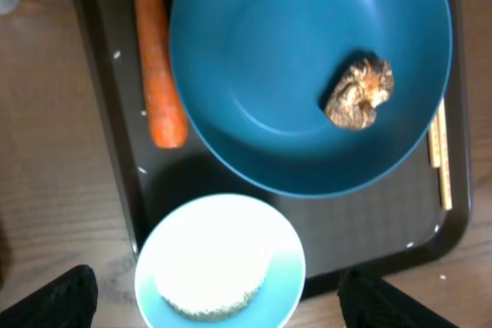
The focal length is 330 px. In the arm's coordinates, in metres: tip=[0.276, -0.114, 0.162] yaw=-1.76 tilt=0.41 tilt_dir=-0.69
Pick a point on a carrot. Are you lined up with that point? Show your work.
Carrot: at (165, 112)
Spot straight below the gripper: (176, 188)
Error right in the picture ≈ -0.010 m
Error up in the picture ≈ 0.057 m
Picture right, in the arm's axes = (cos(yaw), sin(yaw)) = (cos(-1.76), sin(-1.76)) = (-0.188, -0.982)
Picture up, in the arm's axes = (-sin(yaw), cos(yaw)) = (0.982, -0.188)
Move = error right × picture right + error up × picture up = -0.010 × (-0.188, -0.982) + 0.057 × (0.982, -0.188) = (0.058, -0.001) m
Goal = tip + move = (0.276, -0.114) + (0.058, -0.001) = (0.334, -0.115) m
Distance to move = √(0.058² + (-0.001)²) = 0.058 m
Lined up (within 0.02 m)? 0.058 ≥ 0.02, so no
